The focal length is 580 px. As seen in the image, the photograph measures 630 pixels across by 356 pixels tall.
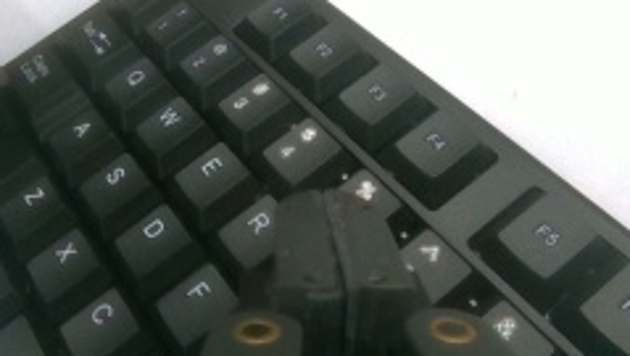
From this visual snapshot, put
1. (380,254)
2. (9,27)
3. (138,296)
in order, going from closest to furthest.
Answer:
1. (380,254)
2. (138,296)
3. (9,27)

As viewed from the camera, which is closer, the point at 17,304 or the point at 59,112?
the point at 17,304

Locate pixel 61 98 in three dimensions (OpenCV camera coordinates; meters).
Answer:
(-0.068, -0.021, 0.149)

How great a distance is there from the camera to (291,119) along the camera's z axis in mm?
135

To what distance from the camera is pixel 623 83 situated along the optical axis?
0.511ft

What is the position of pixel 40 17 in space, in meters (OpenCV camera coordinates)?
(-0.098, -0.057, 0.198)

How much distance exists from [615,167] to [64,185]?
134mm

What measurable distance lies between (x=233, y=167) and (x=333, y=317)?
6.2 centimetres

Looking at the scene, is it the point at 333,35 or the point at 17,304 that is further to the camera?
the point at 333,35

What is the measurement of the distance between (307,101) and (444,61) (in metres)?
0.049

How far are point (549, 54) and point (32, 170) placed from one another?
0.460 feet

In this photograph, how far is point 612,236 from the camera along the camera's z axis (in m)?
0.111

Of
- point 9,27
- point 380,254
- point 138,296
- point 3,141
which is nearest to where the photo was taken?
point 380,254

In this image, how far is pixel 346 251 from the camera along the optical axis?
8.3 centimetres

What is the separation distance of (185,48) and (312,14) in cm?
3.5

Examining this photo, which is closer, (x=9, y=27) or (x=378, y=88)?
(x=378, y=88)

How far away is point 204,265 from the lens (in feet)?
0.388

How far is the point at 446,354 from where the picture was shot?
63mm

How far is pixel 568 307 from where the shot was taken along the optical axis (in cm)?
10.5

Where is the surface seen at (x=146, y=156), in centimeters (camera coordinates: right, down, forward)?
(-4.1, -0.5, 13.7)

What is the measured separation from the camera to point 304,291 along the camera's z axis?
0.241 ft

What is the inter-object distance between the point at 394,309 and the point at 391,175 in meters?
0.056

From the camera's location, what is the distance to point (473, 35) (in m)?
0.170
